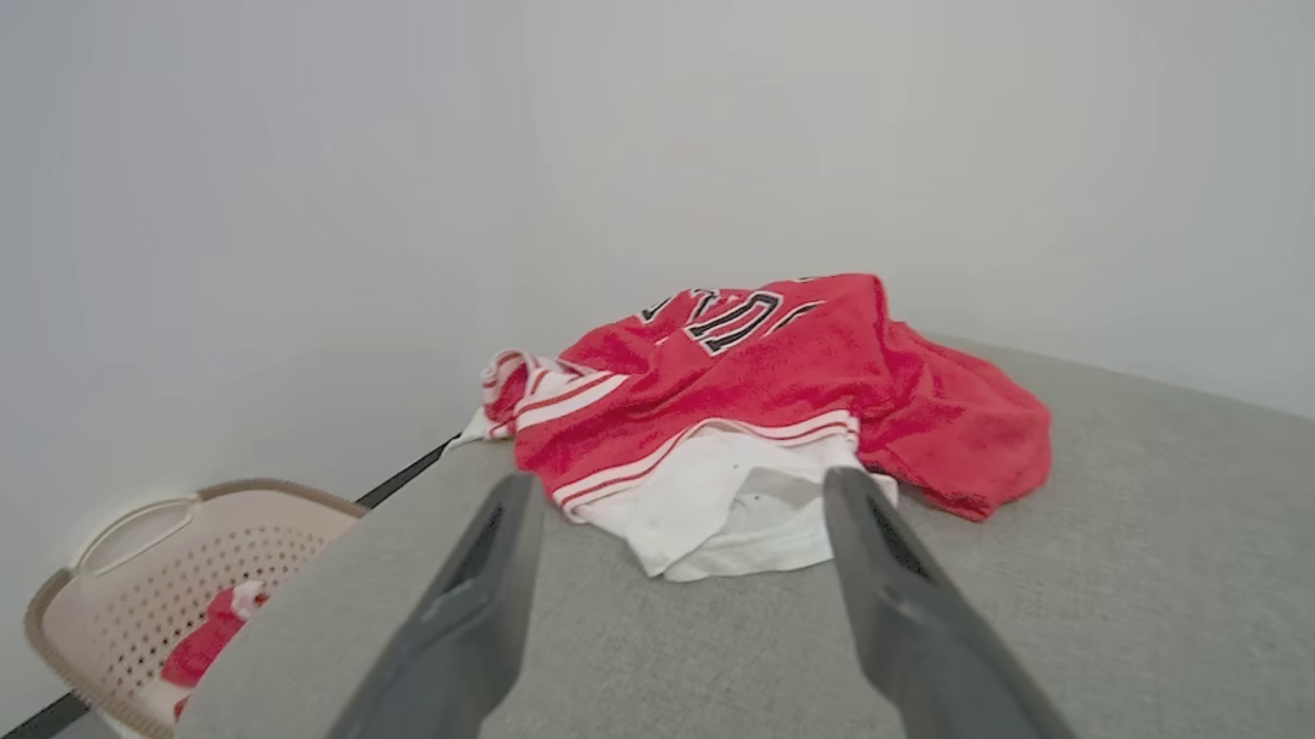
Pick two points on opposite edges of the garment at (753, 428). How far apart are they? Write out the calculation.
True span ≈ 28.9 cm
Edge pixels: (515, 455), (1035, 397)
Span in pixels = √((1035 − 515)² + (455 − 397)²) = 523 px
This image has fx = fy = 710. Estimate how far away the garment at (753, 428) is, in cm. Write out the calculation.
Depth = focal length × true span / span in pixels = 710 × 28.9 / 523 = 39.2 cm
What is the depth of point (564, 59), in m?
0.83
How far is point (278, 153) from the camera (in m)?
0.69
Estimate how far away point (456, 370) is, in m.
1.03
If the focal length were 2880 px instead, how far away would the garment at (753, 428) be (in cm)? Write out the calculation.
Depth = focal length × true span / span in pixels = 2880 × 28.9 / 523 = 159.1 cm
